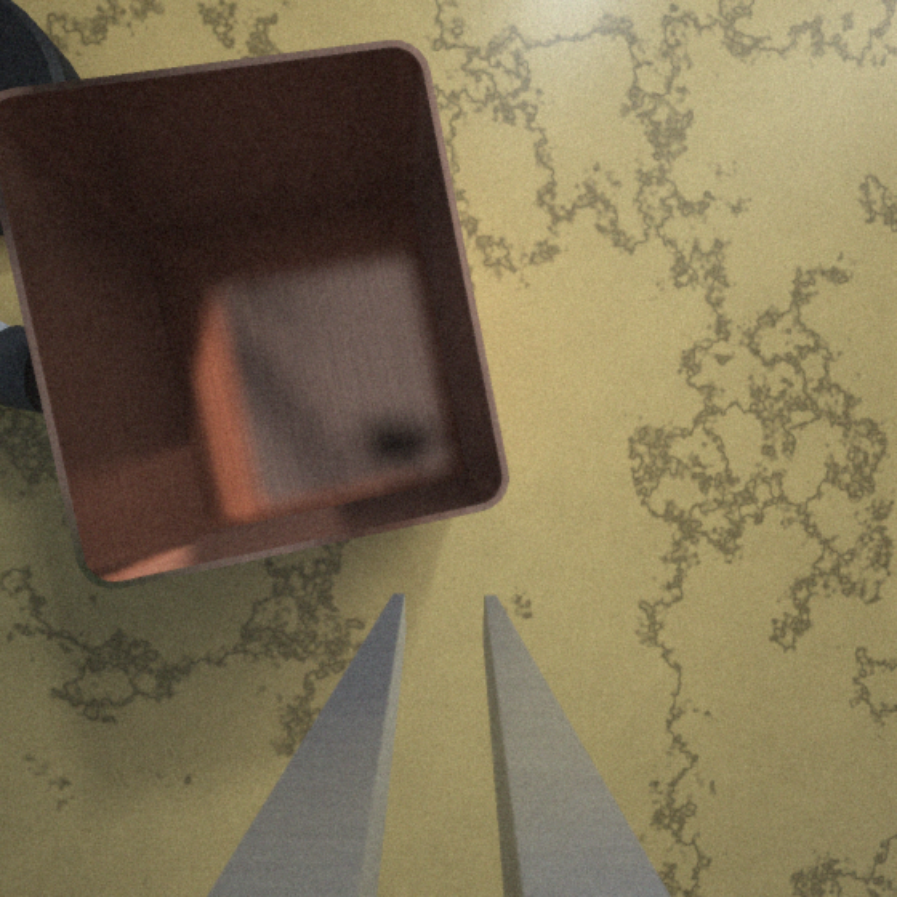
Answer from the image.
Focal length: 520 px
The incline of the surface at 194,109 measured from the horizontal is 90°.
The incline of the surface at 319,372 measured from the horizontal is 0°.
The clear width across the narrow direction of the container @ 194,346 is 11.1 cm.
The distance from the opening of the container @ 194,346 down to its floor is 8.2 cm.
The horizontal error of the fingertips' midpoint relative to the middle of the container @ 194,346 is 8.6 cm.
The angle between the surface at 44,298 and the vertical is 0°.
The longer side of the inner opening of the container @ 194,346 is 12.5 cm.
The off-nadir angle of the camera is 5°.
